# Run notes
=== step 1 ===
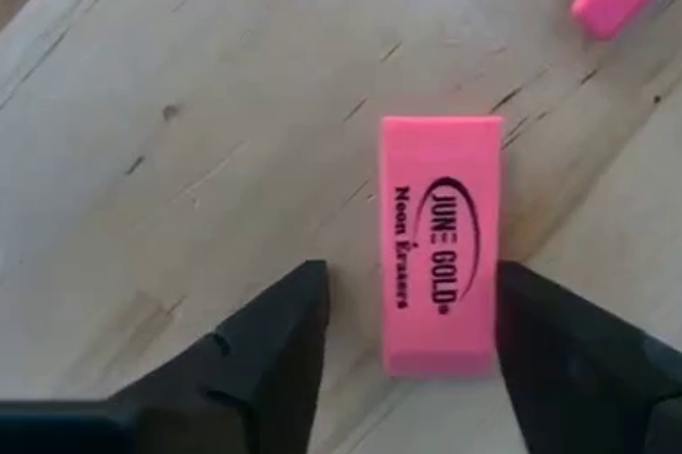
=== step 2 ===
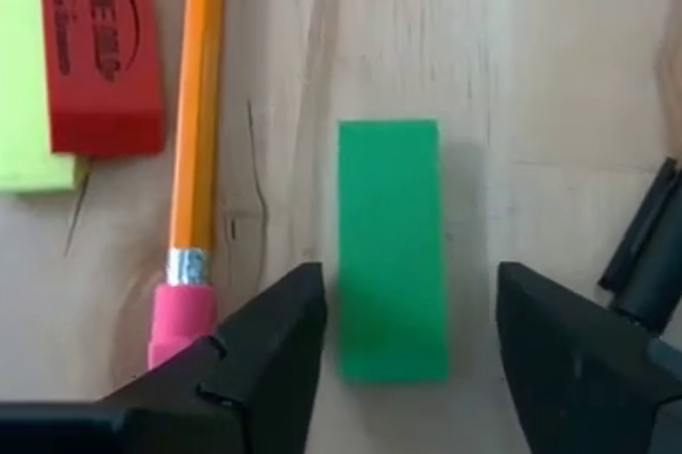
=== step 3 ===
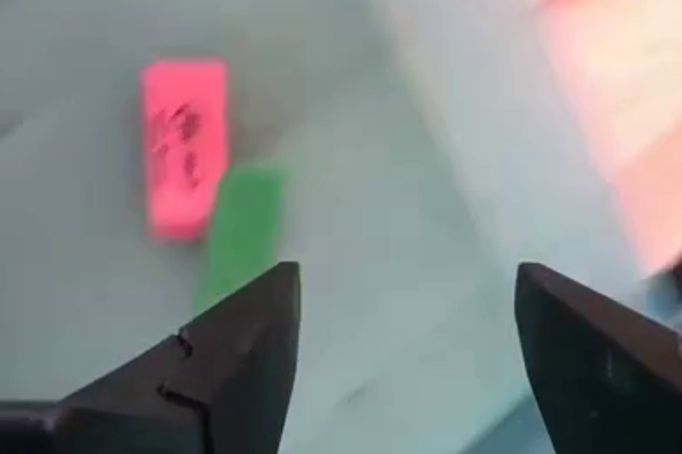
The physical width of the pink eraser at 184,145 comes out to 25 mm.
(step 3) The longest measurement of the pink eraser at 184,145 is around 55 mm.
